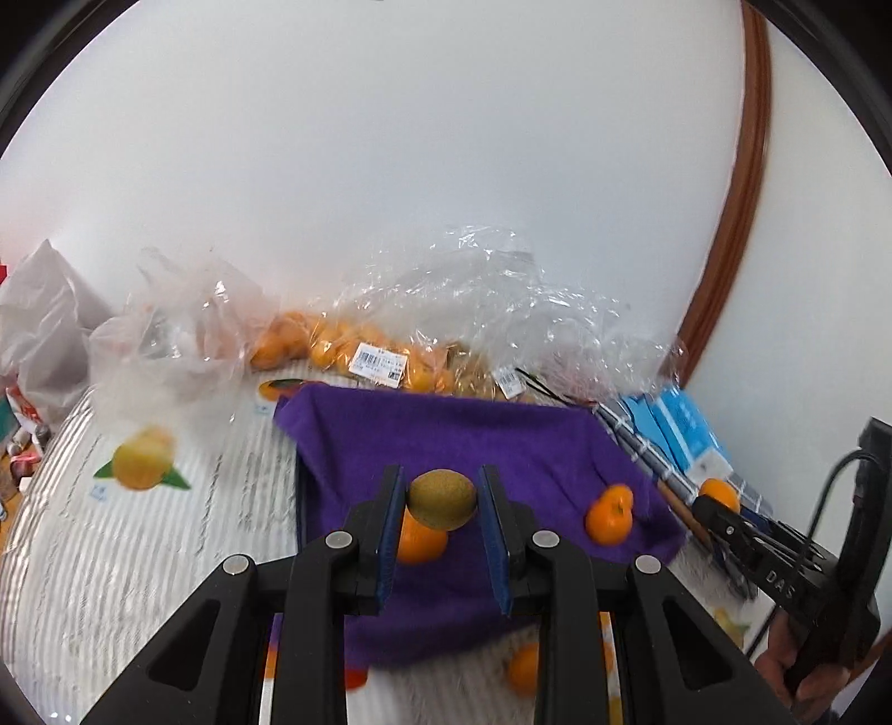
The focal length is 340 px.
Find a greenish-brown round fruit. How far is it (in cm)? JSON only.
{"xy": [441, 497], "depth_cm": 11.8}
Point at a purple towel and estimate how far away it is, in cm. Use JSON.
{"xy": [556, 459], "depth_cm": 34.5}
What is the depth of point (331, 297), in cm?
39.5
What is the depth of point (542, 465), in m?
0.331
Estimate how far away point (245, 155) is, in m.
0.289
